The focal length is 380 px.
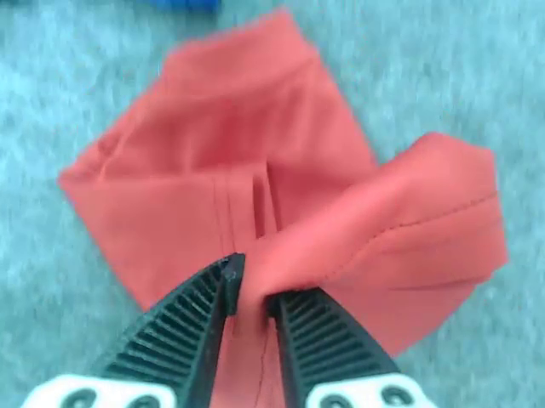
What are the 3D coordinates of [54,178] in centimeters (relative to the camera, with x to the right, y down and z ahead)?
(-11.1, -1.3, 18.9)

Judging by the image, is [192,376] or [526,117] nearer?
[192,376]

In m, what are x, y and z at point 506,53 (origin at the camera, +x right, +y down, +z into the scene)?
(0.114, -0.076, 0.194)

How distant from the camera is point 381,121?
19.5cm

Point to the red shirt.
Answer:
(213, 170)

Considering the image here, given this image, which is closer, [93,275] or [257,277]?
[257,277]

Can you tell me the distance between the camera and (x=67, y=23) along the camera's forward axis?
7.05 inches

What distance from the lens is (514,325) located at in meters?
0.217

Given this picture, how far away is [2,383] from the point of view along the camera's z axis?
20.3cm

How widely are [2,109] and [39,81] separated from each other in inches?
0.89

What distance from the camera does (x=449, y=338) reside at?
215 millimetres

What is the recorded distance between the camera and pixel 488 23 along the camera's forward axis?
19.1 cm

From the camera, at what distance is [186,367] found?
85mm

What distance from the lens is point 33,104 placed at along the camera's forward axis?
18.4 cm

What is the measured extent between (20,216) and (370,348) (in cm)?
18.3

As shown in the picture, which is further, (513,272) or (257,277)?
(513,272)

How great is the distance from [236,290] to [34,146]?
0.136m
